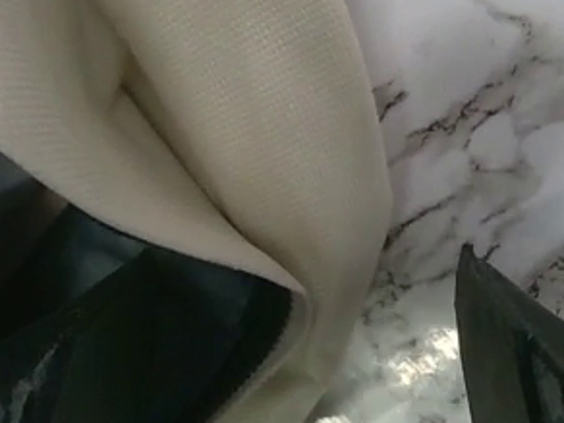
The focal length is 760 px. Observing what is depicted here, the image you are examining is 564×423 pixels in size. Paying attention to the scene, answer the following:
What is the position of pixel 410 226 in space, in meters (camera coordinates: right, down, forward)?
(0.026, 0.003, 0.152)

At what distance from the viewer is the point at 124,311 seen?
5.11 inches

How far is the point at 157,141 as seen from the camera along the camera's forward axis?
135 millimetres

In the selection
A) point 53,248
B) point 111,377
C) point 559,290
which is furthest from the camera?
point 53,248

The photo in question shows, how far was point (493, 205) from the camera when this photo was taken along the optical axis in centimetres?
14.4

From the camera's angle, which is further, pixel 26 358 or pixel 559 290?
pixel 559 290

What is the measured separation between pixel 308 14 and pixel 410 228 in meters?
0.052

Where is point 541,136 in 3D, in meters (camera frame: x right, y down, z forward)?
(0.048, -0.014, 0.137)

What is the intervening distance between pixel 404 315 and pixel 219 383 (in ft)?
0.132

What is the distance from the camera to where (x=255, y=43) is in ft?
0.398

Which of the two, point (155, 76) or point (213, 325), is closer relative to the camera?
point (155, 76)

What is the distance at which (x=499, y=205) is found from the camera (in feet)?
0.473

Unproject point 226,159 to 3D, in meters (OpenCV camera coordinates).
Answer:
(-0.009, -0.009, 0.132)

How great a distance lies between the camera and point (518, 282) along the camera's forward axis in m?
0.147

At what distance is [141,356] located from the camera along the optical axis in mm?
141

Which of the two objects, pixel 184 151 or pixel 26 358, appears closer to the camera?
pixel 26 358

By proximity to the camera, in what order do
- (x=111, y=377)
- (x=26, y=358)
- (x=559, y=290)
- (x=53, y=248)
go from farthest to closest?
(x=53, y=248), (x=559, y=290), (x=111, y=377), (x=26, y=358)

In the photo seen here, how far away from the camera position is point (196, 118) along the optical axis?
0.130 metres

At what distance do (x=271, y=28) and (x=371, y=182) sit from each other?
1.33 inches

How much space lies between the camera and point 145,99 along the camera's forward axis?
13.3 cm

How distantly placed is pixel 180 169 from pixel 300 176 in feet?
0.072

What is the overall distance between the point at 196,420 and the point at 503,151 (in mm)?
78

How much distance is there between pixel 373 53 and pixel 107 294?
2.58 inches
